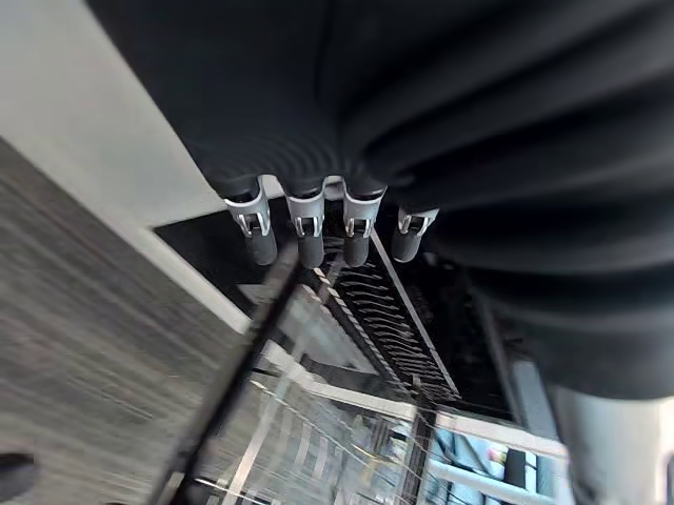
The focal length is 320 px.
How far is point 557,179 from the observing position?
0.070 m

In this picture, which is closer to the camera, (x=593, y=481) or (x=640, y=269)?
(x=640, y=269)

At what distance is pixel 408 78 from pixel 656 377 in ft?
0.373

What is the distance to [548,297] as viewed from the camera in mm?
92

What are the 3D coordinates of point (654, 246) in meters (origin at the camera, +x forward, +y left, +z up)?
(0.072, -0.070, 0.003)

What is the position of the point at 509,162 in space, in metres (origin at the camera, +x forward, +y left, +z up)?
(0.070, -0.035, 0.021)

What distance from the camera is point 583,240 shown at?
0.076 meters

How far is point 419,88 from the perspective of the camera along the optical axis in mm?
55

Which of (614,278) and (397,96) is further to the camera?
(614,278)

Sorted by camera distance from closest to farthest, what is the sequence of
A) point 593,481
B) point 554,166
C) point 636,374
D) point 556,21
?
point 556,21
point 554,166
point 636,374
point 593,481

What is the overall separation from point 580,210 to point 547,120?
26mm

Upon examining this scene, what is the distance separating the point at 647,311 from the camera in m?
0.080

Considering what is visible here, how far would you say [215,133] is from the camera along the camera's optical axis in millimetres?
74

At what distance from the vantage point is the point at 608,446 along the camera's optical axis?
0.459ft

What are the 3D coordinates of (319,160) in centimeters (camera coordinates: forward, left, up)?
(7.7, 0.7, 2.4)

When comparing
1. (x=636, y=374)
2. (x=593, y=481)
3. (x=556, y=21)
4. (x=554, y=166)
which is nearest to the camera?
(x=556, y=21)

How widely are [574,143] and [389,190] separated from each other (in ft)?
0.128

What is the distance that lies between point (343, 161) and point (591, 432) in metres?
0.158

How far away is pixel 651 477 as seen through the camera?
14.5 centimetres

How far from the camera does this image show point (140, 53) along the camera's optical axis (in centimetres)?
6.1

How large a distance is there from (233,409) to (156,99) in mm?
268

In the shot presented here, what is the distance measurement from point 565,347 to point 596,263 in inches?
1.68

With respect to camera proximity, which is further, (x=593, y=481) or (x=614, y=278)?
(x=593, y=481)
